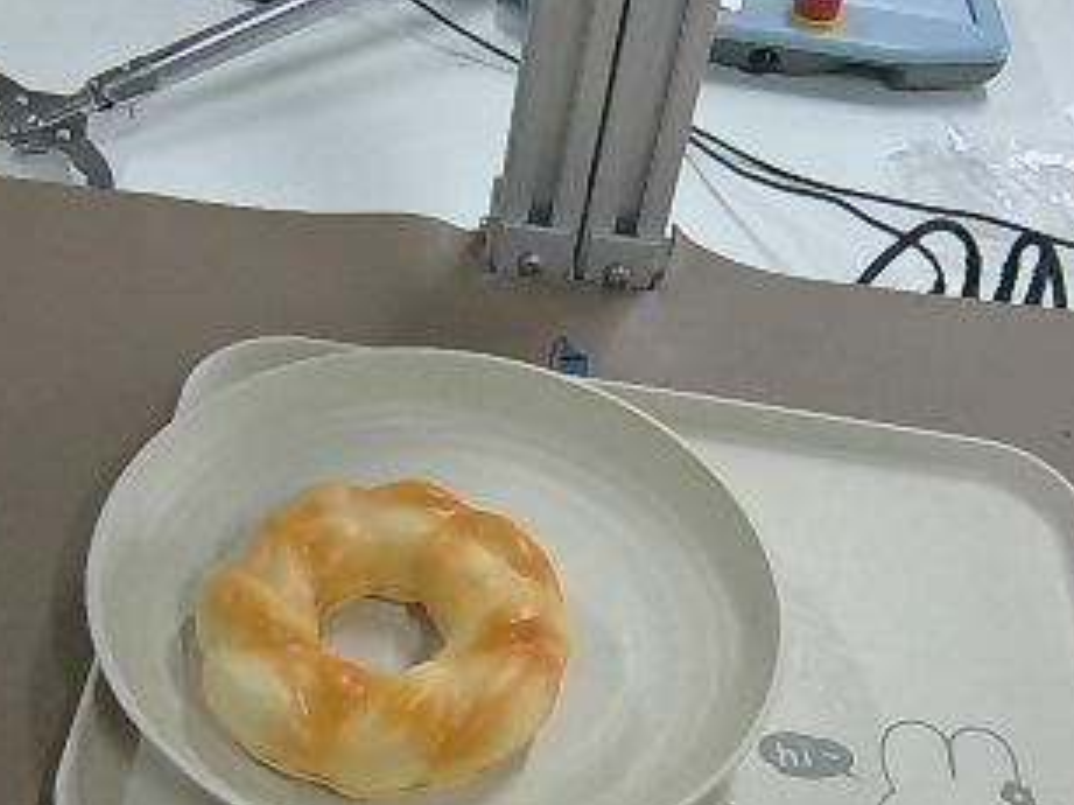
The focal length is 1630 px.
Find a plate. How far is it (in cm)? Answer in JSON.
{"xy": [655, 554], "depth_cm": 51.2}
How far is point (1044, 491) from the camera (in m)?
0.569
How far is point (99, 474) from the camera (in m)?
0.512
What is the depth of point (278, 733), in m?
0.419
